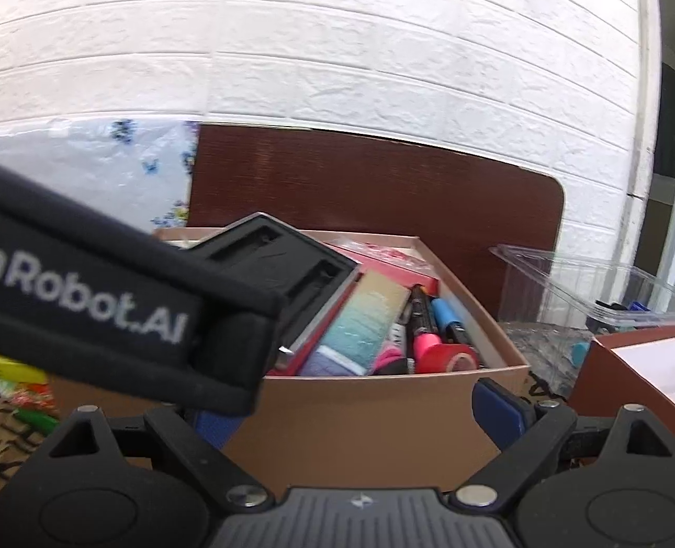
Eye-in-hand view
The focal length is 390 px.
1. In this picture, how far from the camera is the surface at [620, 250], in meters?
About 0.575 meters.
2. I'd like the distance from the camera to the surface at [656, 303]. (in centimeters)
46.1 centimeters or so.
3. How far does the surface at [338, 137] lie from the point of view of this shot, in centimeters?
42.2 centimeters, roughly.
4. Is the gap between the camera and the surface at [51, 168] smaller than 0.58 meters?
Yes.
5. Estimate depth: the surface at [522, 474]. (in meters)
Depth: 0.058 meters.
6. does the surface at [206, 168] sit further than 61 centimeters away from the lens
No.
